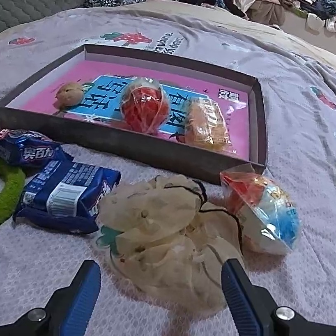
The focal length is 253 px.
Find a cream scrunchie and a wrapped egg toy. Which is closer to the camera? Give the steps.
Cream scrunchie: pixel (165, 236), depth ≈ 12.5 cm
Wrapped egg toy: pixel (264, 216), depth ≈ 16.1 cm
Depths: 12.5 < 16.1
Closer to the camera: cream scrunchie
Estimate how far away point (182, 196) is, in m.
0.139
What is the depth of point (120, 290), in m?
0.145
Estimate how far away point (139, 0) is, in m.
1.098
